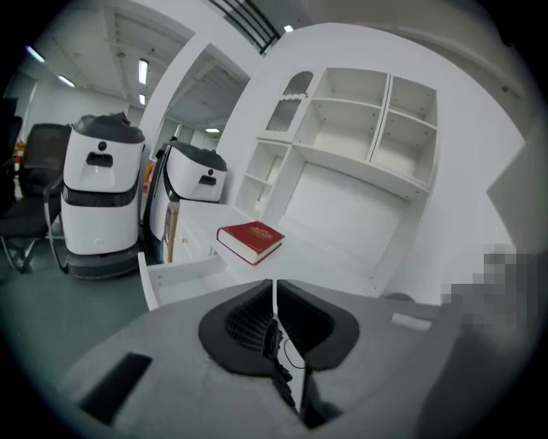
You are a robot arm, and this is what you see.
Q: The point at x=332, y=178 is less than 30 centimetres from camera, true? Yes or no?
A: no
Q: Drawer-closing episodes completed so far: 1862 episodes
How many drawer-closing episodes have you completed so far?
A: 1862 episodes
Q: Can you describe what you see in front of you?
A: Your gripper is in front of a white desk with an open drawer, a red book and shelves above, and a white and black robot-like machine stands in the room to the left.
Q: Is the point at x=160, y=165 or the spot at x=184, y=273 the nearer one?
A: the spot at x=184, y=273
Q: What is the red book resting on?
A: The white desk
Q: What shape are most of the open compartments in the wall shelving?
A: Rectangular
